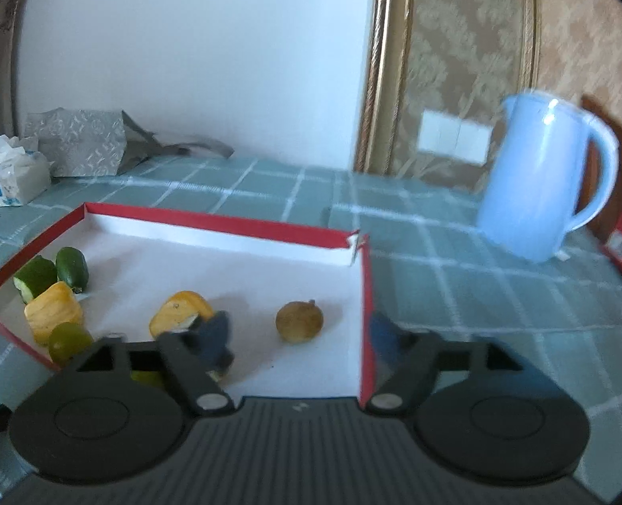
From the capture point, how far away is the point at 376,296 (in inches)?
10.18

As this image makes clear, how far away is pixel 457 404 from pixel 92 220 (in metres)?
0.376

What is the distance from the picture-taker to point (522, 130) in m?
0.315

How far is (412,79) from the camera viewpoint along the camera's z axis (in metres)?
0.516

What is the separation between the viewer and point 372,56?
489 mm

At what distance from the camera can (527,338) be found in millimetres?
220

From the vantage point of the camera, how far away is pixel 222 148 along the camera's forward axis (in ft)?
1.741

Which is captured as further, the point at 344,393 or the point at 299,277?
the point at 299,277

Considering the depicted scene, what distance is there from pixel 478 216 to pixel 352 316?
319 mm

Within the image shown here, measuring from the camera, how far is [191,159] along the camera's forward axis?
0.532 m

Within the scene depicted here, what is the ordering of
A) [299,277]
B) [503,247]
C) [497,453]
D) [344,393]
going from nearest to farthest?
[497,453] < [344,393] < [299,277] < [503,247]

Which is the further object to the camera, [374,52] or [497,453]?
[374,52]

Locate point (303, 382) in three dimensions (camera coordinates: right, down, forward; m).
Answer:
(-0.004, 0.081, 0.173)

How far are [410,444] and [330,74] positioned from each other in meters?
0.718

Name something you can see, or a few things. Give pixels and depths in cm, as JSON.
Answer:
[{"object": "red tray", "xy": [213, 224], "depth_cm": 27.7}, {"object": "small brown fruit", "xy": [299, 321], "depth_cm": 18.8}]

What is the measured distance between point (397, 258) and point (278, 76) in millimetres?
540

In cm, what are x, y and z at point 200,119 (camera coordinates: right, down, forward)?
(-28.2, -34.1, 67.1)

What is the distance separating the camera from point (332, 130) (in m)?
0.675
